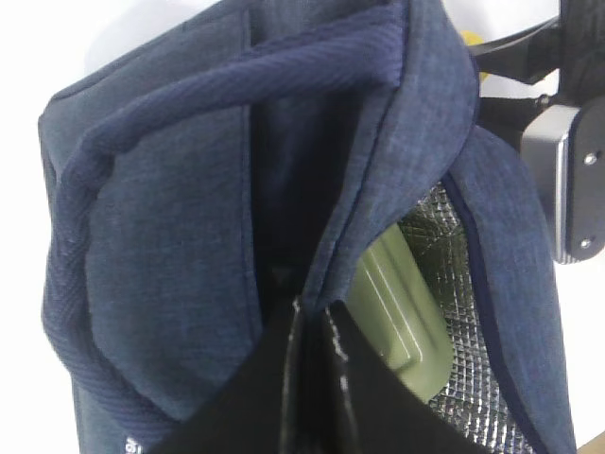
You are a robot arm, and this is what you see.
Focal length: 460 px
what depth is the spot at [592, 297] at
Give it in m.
about 0.32 m
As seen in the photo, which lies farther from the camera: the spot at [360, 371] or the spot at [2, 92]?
the spot at [2, 92]
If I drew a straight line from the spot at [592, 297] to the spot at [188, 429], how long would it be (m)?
about 0.33 m
